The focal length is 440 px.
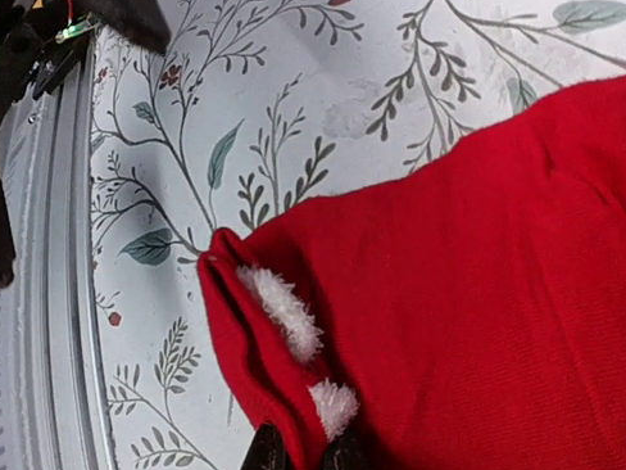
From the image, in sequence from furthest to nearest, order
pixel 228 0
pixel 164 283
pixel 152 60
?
pixel 152 60 > pixel 228 0 > pixel 164 283

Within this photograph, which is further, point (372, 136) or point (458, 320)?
point (372, 136)

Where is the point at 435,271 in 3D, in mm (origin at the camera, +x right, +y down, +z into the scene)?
(26, 8, 90)

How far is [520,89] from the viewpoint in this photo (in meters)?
0.11

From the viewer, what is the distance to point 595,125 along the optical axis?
7.9 centimetres

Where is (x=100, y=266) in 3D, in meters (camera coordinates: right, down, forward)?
(-0.093, 0.015, 0.177)

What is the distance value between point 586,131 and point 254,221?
0.10 m

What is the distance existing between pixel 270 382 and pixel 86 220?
0.15 meters

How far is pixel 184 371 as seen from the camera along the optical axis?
0.13m

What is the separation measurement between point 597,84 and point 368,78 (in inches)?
2.85

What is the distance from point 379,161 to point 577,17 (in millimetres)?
76

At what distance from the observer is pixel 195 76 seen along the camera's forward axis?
7.42 inches

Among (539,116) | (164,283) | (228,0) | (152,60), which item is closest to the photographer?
(539,116)

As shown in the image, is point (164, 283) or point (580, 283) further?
point (164, 283)

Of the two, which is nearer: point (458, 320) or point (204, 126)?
point (458, 320)

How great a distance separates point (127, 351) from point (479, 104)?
14.5 cm

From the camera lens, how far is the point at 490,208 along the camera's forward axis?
88 millimetres

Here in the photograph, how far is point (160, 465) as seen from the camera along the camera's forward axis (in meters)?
0.12

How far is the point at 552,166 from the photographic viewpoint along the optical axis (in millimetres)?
83

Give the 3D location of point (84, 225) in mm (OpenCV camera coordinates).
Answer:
(-114, -4, 197)

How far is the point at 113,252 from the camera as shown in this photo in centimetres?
17.5

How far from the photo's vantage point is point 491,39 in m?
0.12

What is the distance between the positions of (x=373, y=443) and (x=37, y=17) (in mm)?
415
